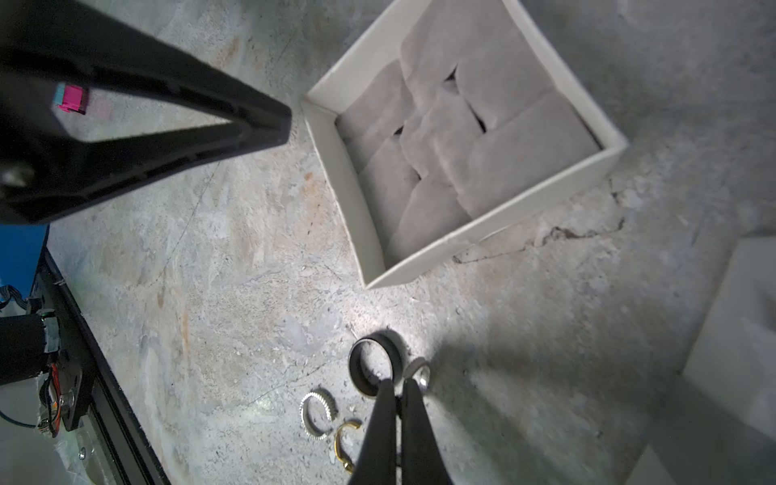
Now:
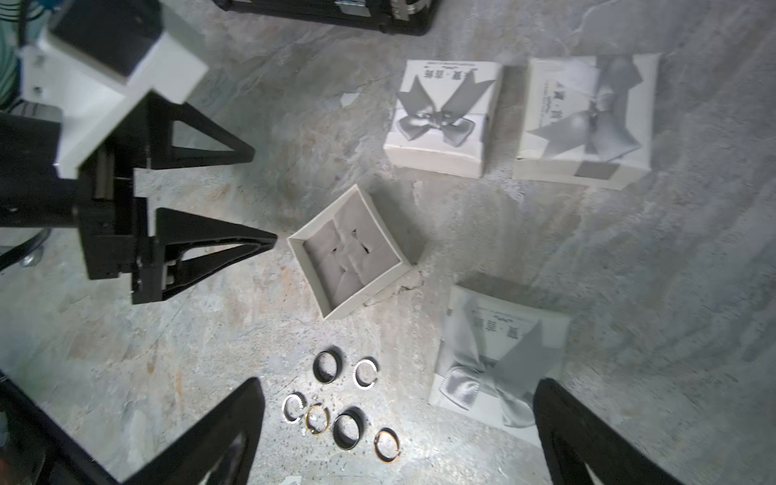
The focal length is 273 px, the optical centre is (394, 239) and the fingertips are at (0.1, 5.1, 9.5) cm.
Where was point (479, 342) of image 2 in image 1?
out of view
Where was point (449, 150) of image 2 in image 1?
out of view
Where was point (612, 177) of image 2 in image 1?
out of view
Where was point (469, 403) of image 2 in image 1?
out of view
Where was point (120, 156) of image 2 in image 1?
out of view
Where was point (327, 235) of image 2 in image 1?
[384, 98]
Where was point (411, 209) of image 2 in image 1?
[605, 28]
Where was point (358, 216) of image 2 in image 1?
[466, 31]
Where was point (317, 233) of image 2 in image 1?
[362, 97]
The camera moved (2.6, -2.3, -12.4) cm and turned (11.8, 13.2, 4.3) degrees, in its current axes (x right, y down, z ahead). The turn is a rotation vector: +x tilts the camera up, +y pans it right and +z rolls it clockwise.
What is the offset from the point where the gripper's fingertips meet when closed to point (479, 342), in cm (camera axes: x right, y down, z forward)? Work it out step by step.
Same point in image 1: out of view, so can't triangulate
Estimated depth ≈ 17.6 cm
Right of the camera ≈ 5.5 cm
Down from the camera ≈ 6.2 cm
From the fingertips = (right, down, depth) − fingertips = (5.5, 6.2, 17.6) − (0.1, 5.1, 9.5) = (5.4, 1.1, 8.1) cm
Between the fingers? no
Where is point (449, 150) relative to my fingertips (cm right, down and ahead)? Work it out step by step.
Same point in image 1: out of view, so can't triangulate
Estimated depth ≈ 19.7 cm
Right of the camera ≈ 3.9 cm
Down from the camera ≈ -6.0 cm
From the fingertips = (right, down, depth) − fingertips = (3.9, -6.0, 19.7) − (0.1, 5.1, 9.5) = (3.8, -11.1, 10.2) cm
Between the fingers? no
